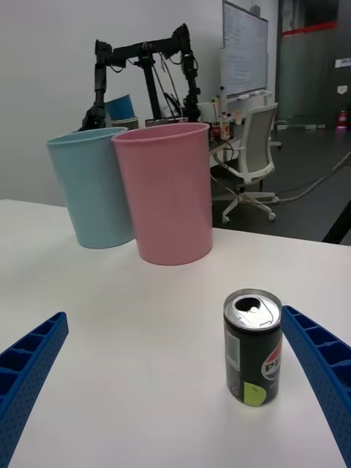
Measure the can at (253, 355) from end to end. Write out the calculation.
True size ≈ 11.3 cm
Endpoints: (252, 288), (255, 406)
Size in pixels = √((255 − 252)² + (406 − 288)²) = 118 px
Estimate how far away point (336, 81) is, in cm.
570.3
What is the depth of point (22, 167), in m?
1.638
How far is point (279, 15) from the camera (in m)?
5.818
